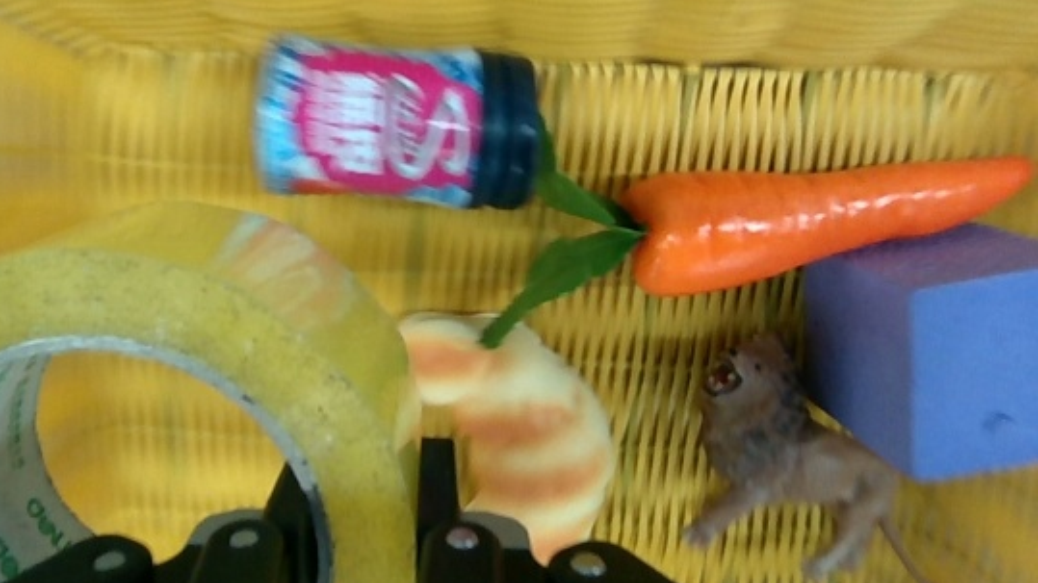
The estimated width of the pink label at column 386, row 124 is 0.051 meters.
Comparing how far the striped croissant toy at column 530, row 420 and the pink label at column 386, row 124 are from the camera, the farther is the striped croissant toy.
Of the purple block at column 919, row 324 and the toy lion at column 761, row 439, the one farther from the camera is the toy lion.
